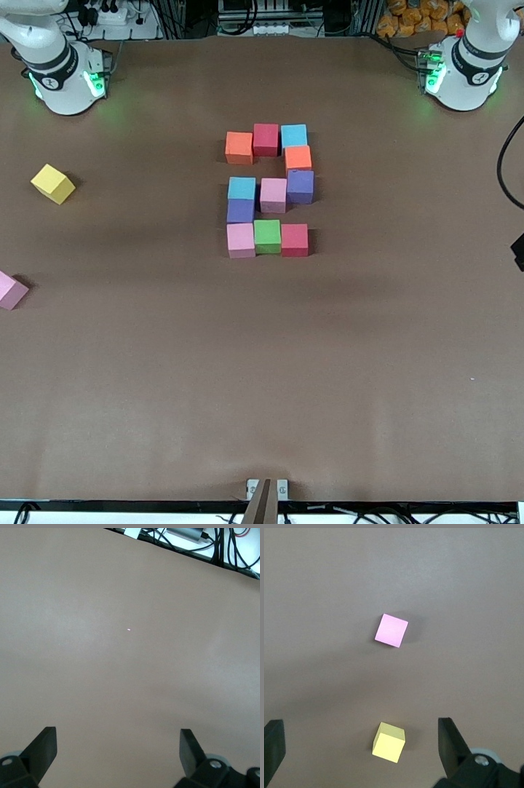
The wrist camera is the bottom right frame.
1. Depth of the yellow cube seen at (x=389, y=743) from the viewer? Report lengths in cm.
Estimated at 61.5 cm.
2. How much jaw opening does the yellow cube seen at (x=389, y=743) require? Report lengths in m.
0.071 m, roughly.
